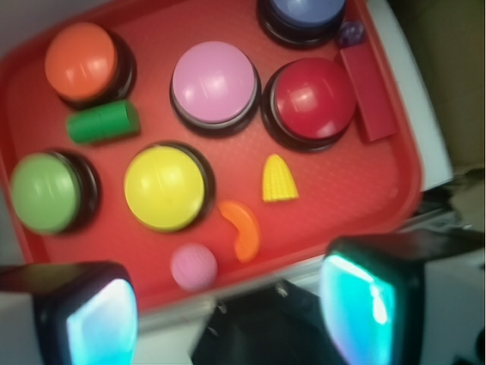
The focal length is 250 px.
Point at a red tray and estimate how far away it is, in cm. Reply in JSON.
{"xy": [358, 186], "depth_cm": 24.5}
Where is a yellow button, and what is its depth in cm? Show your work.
Position in the image: (164, 182)
Edge pixels: (164, 146), (164, 230)
Span in pixels = 230 - 146 = 84 px
Real span: about 7.6 cm
Distance from the camera = focal length * real span / span in pixels = 250 * 7.6 / 84 = 22.6 cm
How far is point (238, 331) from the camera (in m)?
0.228
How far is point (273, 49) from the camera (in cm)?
24.6
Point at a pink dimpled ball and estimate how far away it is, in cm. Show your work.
Position in the image: (193, 264)
Edge pixels: (194, 243), (194, 291)
Span in pixels = 291 - 243 = 48 px
Real span: about 4.3 cm
Distance from the camera = focal length * real span / span in pixels = 250 * 4.3 / 48 = 22.4 cm
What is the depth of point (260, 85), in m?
0.234
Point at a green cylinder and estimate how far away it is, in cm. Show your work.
Position in the image: (110, 121)
Edge pixels: (68, 130), (137, 114)
Span in pixels = sqrt((137 - 68)^2 + (130 - 114)^2) = 71 px
Real span: about 6.6 cm
Distance from the camera = focal length * real span / span in pixels = 250 * 6.6 / 71 = 23.2 cm
